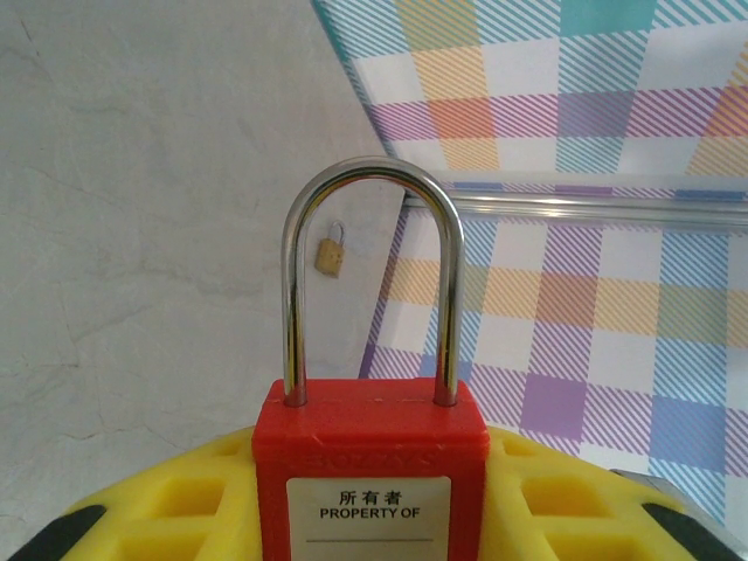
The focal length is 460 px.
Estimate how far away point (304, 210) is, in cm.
8.3
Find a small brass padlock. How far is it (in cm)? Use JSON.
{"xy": [331, 251], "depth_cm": 58.0}
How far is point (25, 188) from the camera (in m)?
0.26
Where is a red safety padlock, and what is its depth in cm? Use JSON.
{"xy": [372, 468], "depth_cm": 7.4}
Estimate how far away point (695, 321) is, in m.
0.68
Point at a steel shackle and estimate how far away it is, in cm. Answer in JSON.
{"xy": [346, 172], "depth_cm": 8.1}
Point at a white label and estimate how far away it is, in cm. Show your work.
Location: (362, 519)
Endpoints: (290, 518), (448, 518)
Span in the image = 448 - 290 = 158 px
Actual span ~ 2.7 cm
Depth = focal length * actual span / span in the image = 460 * 2.7 / 158 = 7.9 cm
